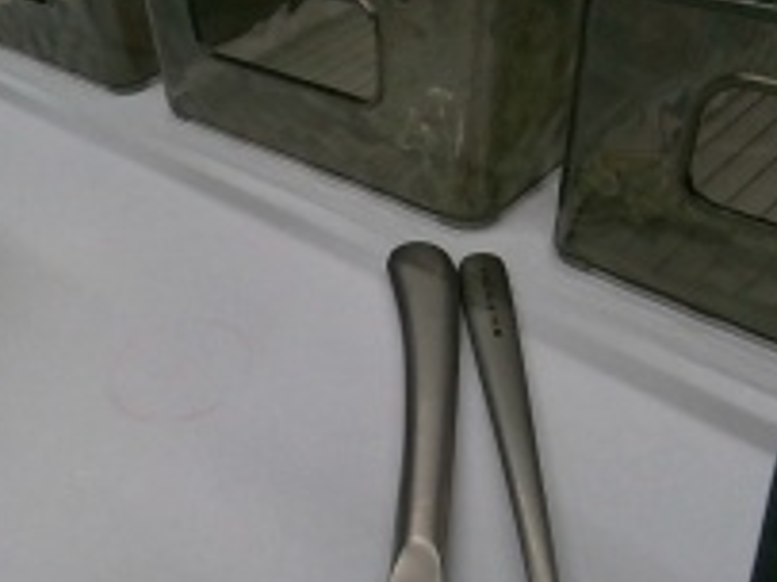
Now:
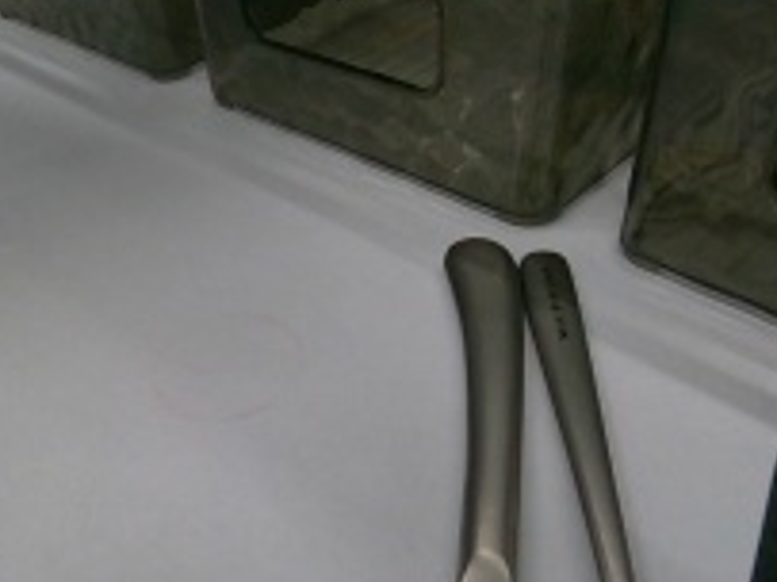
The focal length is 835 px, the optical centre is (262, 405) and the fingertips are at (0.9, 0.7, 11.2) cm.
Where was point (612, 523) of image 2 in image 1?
[536, 510]
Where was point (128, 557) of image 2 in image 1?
[86, 553]
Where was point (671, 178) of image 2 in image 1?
[597, 182]
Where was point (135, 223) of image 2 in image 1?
[94, 233]
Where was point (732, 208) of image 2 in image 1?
[653, 211]
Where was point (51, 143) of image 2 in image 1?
[12, 156]
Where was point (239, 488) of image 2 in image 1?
[190, 484]
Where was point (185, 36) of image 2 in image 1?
[142, 50]
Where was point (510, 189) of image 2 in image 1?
[451, 194]
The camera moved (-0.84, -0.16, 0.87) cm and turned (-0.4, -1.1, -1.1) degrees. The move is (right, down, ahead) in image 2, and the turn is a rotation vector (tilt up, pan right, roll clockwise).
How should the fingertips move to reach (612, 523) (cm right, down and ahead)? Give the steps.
Same point in image 1: (536, 510)
Lens distortion: small
Without the rotation = (536, 510) rotated by (0.4, 1.1, 1.1) degrees = (552, 510)
Parallax in x = 552 − 612 = -60 px
Pixels from centre = 552 − 262 = 290 px
Depth = (focal length × move right − pixels from centre × move ahead) ÷ parallax = (835 × (-0.84) − 290 × 0.87) ÷ (-60) = (-701.4 − 252.3) ÷ (-60) = -953.7 ÷ (-60) = 15.9 cm
Right of the camera = (x − centre x) × depth ÷ focal length = (612 − 262) × 15.9 ÷ 835 = 6.7 cm
Down from the camera = (y − centre y) × depth ÷ focal length = (523 − 405) × 15.9 ÷ 835 = 2.2 cm
From the fingertips = (right, down, depth) − fingertips = (6.7, 2.2, 15.9) − (0.9, 0.7, 11.2) = (5.8, 1.5, 4.7) cm
Between the fingers? no
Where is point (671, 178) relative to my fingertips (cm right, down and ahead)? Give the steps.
Same point in image 1: (597, 182)
Lens distortion: small
Without the rotation = (597, 182) rotated by (0.4, 1.1, 1.1) degrees = (621, 181)
Parallax in x = 621 − 671 = -50 px
Pixels from centre = 621 − 262 = 359 px
Depth = (focal length × move right − pixels from centre × move ahead) ÷ parallax = (835 × (-0.84) − 359 × 0.87) ÷ (-50) = (-701.4 − 312.33) ÷ (-50) = -1013.73 ÷ (-50) = 20.3 cm
Right of the camera ≈ 10.0 cm
Down from the camera ≈ -5.6 cm
From the fingertips = (right, down, depth) − fingertips = (10.0, -5.6, 20.3) − (0.9, 0.7, 11.2) = (9.1, -6.3, 9.1) cm
Between the fingers? no
